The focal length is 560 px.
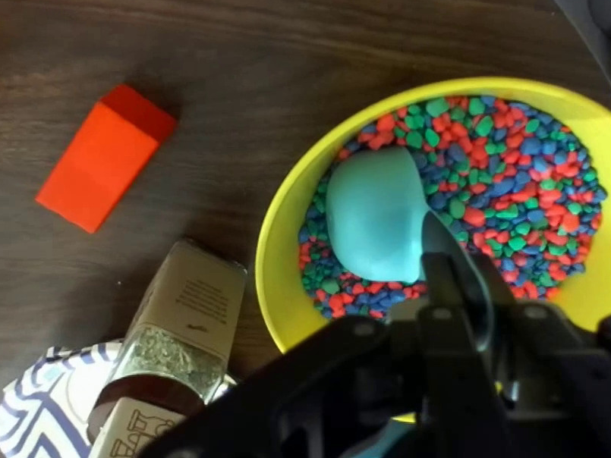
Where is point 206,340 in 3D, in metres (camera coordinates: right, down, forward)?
(-0.044, 0.050, 0.257)

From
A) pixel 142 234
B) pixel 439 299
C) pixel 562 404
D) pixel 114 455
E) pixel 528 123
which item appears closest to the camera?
pixel 562 404

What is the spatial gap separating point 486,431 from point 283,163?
0.721 ft

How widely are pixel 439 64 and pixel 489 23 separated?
0.092ft

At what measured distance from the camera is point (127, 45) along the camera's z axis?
26.1 cm

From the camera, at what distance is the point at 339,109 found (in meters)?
0.27

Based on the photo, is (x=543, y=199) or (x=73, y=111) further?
(x=73, y=111)

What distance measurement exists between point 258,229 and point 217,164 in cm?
4.3

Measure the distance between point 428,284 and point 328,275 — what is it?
0.418 feet

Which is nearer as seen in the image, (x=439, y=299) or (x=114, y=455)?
(x=439, y=299)

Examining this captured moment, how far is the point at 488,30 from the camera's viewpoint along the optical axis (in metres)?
0.24

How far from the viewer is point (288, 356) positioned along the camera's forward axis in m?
0.11

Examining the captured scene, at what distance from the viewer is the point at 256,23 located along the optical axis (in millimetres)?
251

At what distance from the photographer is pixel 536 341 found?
111 mm

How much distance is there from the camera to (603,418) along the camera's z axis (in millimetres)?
83

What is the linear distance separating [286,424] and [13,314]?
0.31m

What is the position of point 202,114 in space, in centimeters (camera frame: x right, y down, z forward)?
(-5.0, -5.6, 27.7)

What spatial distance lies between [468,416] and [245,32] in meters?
0.21

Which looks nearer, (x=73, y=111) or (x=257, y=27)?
(x=257, y=27)

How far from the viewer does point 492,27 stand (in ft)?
0.80

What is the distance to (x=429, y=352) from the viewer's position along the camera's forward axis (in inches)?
4.08

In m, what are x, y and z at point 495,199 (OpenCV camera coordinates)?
(0.086, -0.014, 0.247)

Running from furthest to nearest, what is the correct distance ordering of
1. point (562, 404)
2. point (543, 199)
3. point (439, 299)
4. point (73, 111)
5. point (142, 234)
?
point (142, 234)
point (73, 111)
point (543, 199)
point (439, 299)
point (562, 404)
